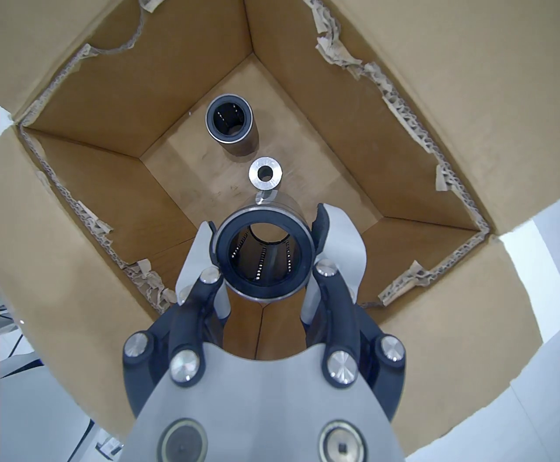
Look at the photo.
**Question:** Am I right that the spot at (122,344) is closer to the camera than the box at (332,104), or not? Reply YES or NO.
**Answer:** YES.

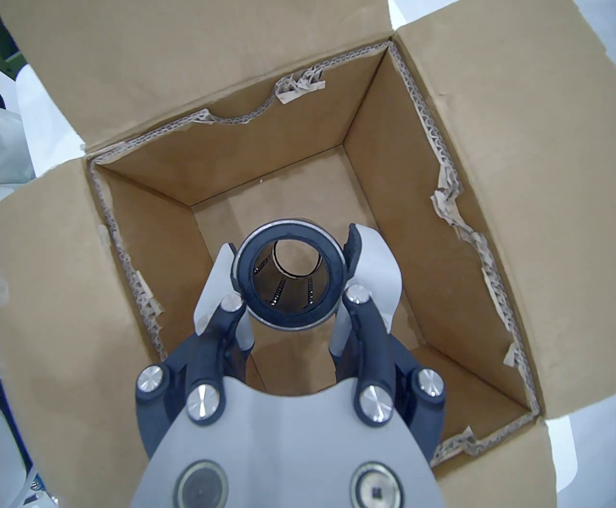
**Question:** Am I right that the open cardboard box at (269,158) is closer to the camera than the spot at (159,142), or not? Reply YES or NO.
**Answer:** NO.

